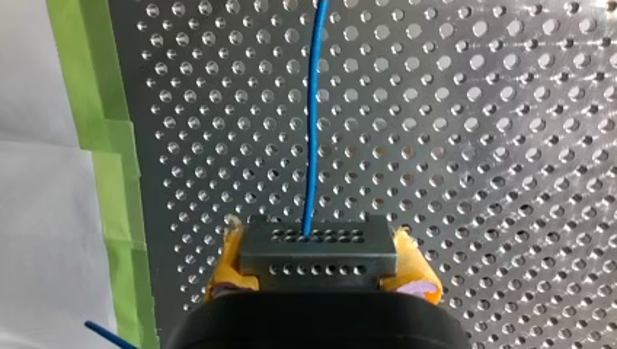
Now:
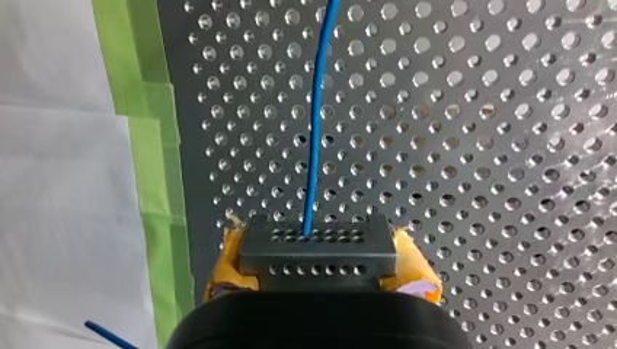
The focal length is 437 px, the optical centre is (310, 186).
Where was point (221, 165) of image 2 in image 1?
[178, 195]
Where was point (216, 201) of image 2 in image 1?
[173, 227]
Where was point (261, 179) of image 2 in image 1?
[214, 208]
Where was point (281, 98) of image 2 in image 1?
[231, 136]
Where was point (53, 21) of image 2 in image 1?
[20, 63]
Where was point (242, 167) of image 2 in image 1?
[197, 197]
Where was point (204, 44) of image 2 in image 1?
[161, 88]
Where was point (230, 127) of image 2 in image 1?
[186, 161]
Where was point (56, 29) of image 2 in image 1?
[22, 71]
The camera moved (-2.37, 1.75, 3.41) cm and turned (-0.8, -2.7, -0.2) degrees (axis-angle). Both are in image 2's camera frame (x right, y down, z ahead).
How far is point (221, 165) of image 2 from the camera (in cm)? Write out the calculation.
Match in image 1: (178, 195)
Lens distortion: small
With the camera's turn undone = (178, 195) rotated by (0.8, 2.7, 0.2) degrees = (200, 188)
Disparity in y = 188 - 165 = 23 px
Pixels from centre = 188 - 186 = 2 px
Depth = (focal length * move down - pixels from centre * move ahead) / disparity = (437 * 1.75 - 2 * 3.41) / 23 = (764.75 - 6.82) / 23 = 757.93 / 23 = 33.0 cm
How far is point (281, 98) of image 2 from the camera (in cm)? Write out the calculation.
Match in image 1: (231, 136)
Lens distortion: small
With the camera's turn undone = (231, 136) rotated by (0.8, 2.7, 0.2) degrees = (252, 130)
Disparity in y = 130 - 98 = 32 px
Pixels from centre = 130 - 186 = -56 px
Depth = (focal length * move down - pixels from centre * move ahead) / disparity = (437 * 1.75 - (-56) * 3.41) / 32 = (764.75 - (-190.96)) / 32 = 955.71 / 32 = 29.9 cm
